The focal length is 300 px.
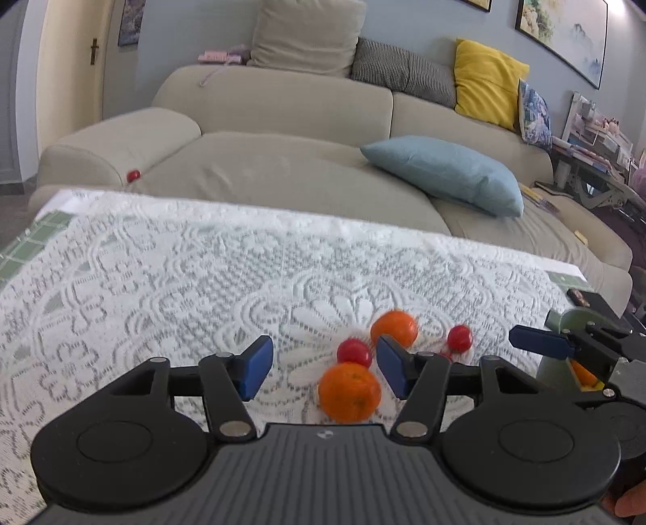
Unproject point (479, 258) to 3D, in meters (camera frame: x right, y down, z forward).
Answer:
(0.277, -0.020, 0.493)

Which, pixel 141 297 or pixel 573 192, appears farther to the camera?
pixel 573 192

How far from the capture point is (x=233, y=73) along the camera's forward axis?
981mm

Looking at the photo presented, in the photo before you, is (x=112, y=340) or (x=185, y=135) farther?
(x=185, y=135)

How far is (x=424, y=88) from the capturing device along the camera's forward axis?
1082 millimetres

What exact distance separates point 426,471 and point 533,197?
4.222 ft

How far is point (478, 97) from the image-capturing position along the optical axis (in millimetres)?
1080

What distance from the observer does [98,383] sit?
7.22 inches

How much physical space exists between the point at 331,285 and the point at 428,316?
120 millimetres

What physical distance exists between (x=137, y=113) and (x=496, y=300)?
1135 millimetres

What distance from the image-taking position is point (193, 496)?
38 millimetres

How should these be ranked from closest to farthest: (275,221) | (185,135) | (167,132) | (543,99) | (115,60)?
(275,221), (167,132), (185,135), (543,99), (115,60)

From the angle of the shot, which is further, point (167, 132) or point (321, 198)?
point (167, 132)

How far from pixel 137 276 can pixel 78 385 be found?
6.01 inches

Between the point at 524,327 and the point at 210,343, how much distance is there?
259mm

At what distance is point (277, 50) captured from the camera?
0.982 metres

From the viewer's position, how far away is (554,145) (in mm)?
1211

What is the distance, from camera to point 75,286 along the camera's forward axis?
0.258 m

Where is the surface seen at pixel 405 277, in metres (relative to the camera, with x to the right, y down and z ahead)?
(0.108, 0.011, 0.395)

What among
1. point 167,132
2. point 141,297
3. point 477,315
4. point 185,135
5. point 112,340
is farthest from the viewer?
point 185,135

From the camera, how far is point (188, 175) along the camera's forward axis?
578 mm

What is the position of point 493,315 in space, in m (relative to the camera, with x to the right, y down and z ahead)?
(0.229, 0.062, 0.360)

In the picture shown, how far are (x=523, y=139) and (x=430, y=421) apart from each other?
1.606 meters
